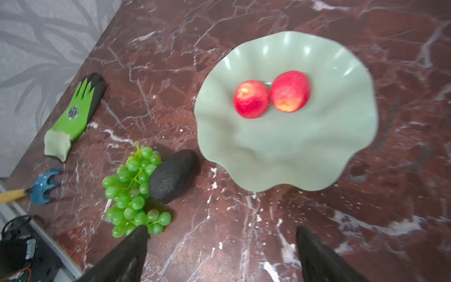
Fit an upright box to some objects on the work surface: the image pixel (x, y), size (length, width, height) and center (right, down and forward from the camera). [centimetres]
- black avocado: [171, 179]; [8.4, 4.6, 5.6]; [-7.3, 5.5, 25.6] cm

